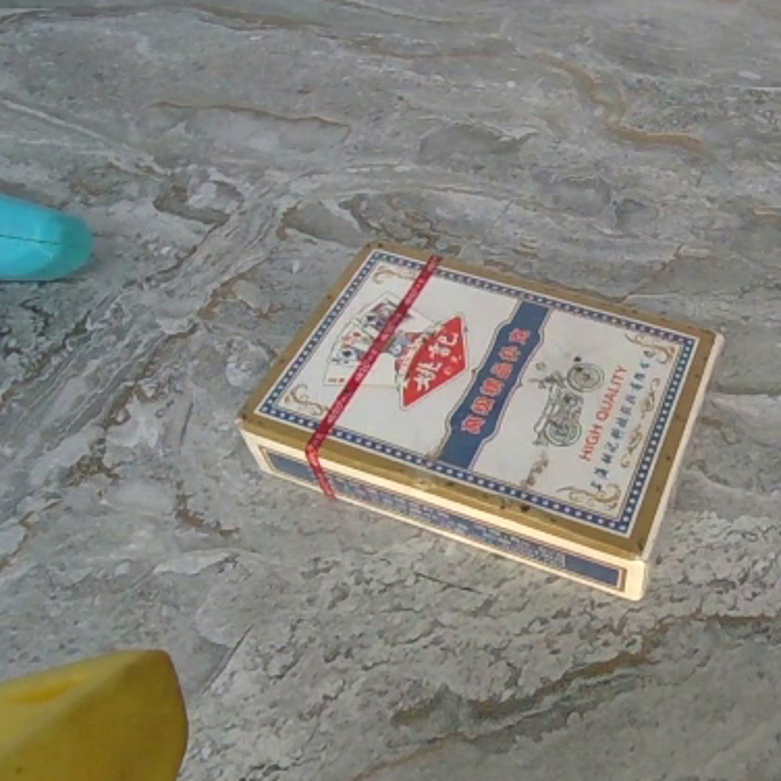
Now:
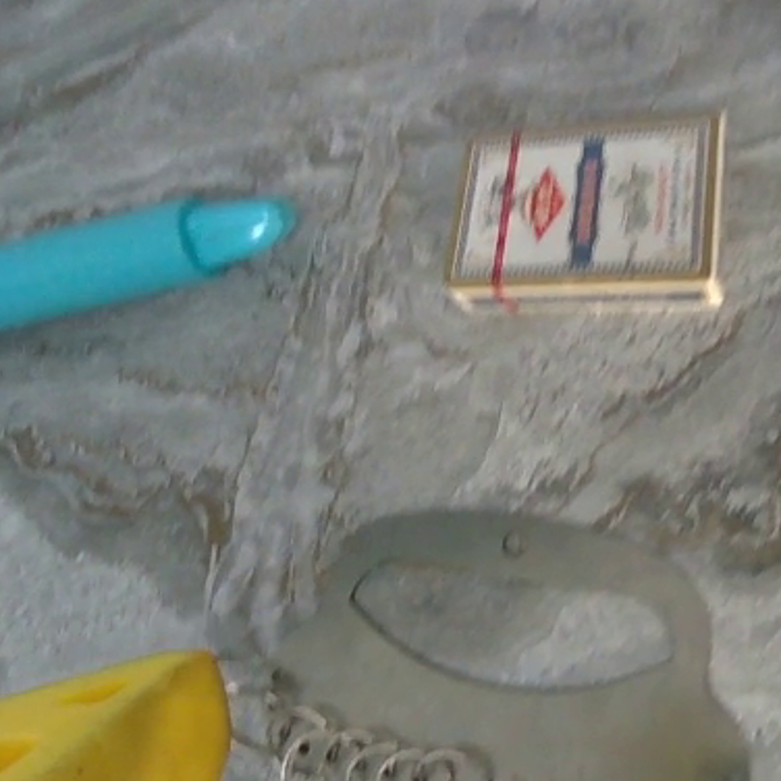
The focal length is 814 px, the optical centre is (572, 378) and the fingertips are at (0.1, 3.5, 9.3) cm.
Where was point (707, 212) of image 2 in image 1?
[662, 458]
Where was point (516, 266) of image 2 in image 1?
[356, 432]
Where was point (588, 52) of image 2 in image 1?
[566, 210]
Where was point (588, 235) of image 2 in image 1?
[480, 427]
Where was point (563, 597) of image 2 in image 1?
out of view
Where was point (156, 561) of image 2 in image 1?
out of view
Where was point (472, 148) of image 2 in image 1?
[367, 256]
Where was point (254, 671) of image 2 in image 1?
out of view
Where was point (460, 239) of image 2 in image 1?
[292, 364]
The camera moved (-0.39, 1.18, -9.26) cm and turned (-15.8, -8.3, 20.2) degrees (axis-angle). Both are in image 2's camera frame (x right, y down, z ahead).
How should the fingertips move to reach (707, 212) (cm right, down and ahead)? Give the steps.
Same point in image 1: (662, 458)
Lens distortion: small
Without the rotation = (662, 458) rotated by (15.8, 8.3, -20.2) degrees = (768, 176)
Parallax in x = 768 - 707 = 61 px
Pixels from centre = 768 - 572 = 196 px
Depth = (focal length · move right - pixels from centre · move ahead) / parallax = (814 · (-0.39) - 196 · (-9.26)) / 61 = (-317.46 - (-1814.96)) / 61 = 1497.5 / 61 = 24.5 cm
Right of the camera = (x - centre x) · depth / focal length = (707 - 572) · 24.5 / 814 = 4.1 cm
Down from the camera = (y - centre y) · depth / focal length = (212 - 378) · 24.5 / 814 = -5.0 cm
Offset = (right, down, depth) - fingertips = (4.1, -5.0, 24.5) - (0.1, 3.5, 9.3) = (4.0, -8.5, 15.2) cm
Would closing now pinch that exact spot? no
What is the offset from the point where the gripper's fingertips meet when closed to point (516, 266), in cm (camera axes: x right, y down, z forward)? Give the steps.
Same point in image 1: (356, 432)
Lens distortion: small
Without the rotation = (356, 432) rotated by (15.8, 8.3, -20.2) degrees = (467, 261)
Parallax in x = 467 - 516 = -49 px
Pixels from centre = 467 - 572 = -105 px
Depth = (focal length · move right - pixels from centre · move ahead) / parallax = (814 · (-0.39) - (-105) · (-9.26)) / (-49) = (-317.46 - 972.3) / (-49) = -1289.76 / (-49) = 26.3 cm
Right of the camera = (x - centre x) · depth / focal length = (516 - 572) · 26.3 / 814 = -1.8 cm
Down from the camera = (y - centre y) · depth / focal length = (266 - 378) · 26.3 / 814 = -3.6 cm
Offset = (right, down, depth) - fingertips = (-1.8, -3.6, 26.3) - (0.1, 3.5, 9.3) = (-1.9, -7.1, 17.0) cm
Would closing now pinch that exact spot? no
